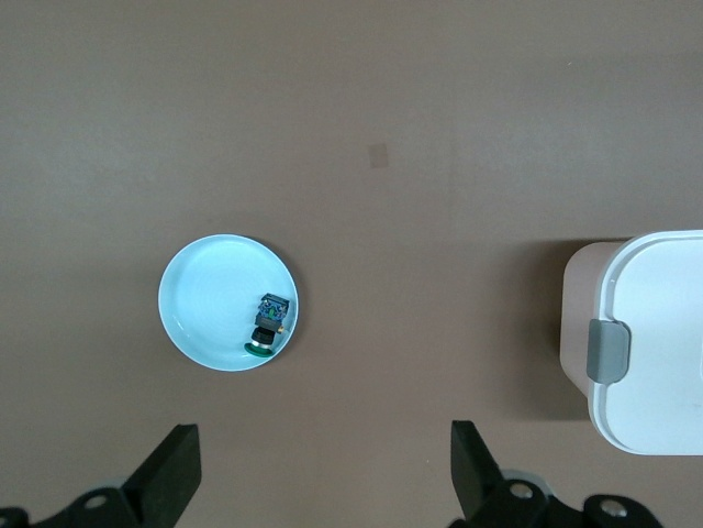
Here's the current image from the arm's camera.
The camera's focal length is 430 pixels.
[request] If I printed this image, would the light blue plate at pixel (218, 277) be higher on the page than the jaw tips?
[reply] Yes.
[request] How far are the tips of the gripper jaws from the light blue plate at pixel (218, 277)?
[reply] 44.1 centimeters.
